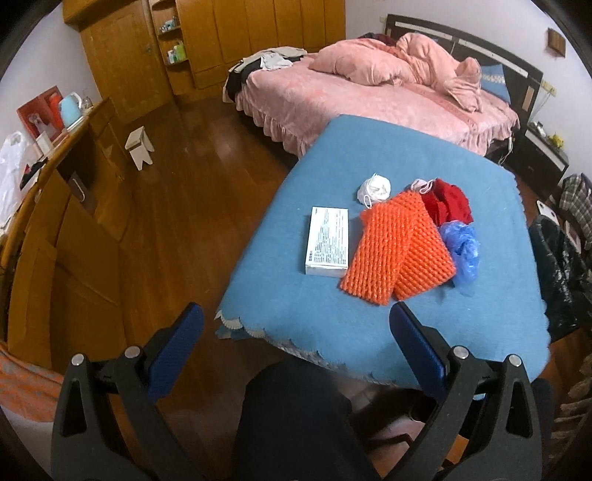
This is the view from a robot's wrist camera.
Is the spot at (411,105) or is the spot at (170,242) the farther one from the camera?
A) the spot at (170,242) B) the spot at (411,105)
A
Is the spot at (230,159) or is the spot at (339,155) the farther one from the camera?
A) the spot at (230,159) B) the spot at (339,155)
A
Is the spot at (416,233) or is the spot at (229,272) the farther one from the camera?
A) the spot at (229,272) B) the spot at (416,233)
A
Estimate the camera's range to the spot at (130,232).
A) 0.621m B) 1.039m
B
